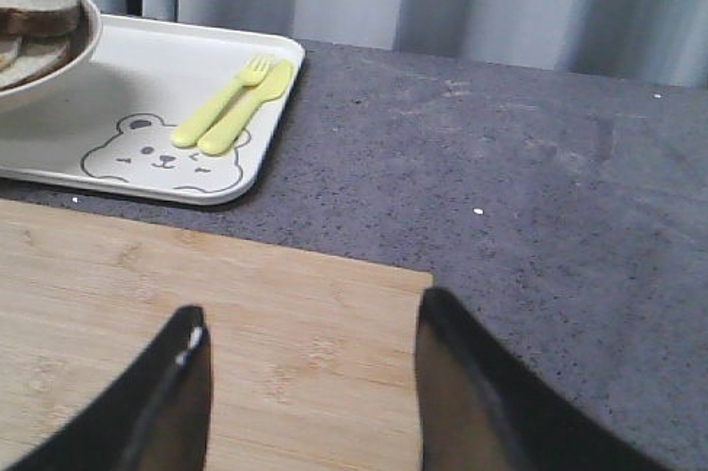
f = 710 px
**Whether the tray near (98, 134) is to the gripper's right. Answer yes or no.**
No.

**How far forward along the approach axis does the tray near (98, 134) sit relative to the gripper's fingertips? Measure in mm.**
406 millimetres.

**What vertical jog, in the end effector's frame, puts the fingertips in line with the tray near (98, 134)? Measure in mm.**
Down: 102 millimetres.

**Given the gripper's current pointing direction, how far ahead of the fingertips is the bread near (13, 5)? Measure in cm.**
39.3 centimetres.

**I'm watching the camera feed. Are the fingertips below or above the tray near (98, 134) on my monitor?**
Below.

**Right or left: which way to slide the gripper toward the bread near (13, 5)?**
Left.

